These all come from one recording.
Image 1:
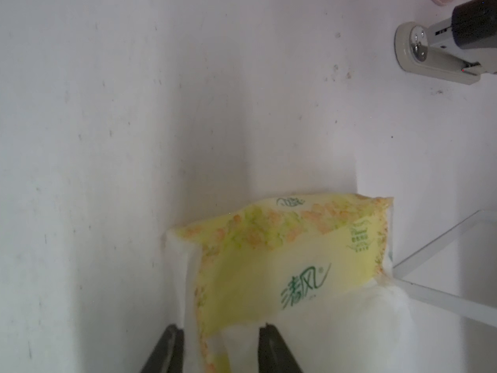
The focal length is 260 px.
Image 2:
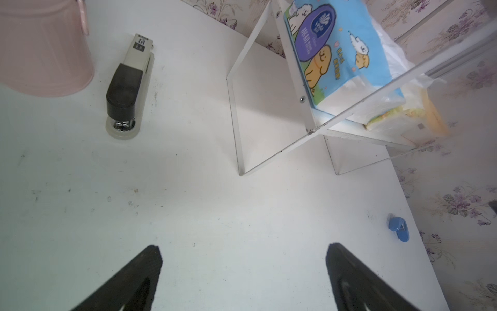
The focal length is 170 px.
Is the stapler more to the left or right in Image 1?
Right.

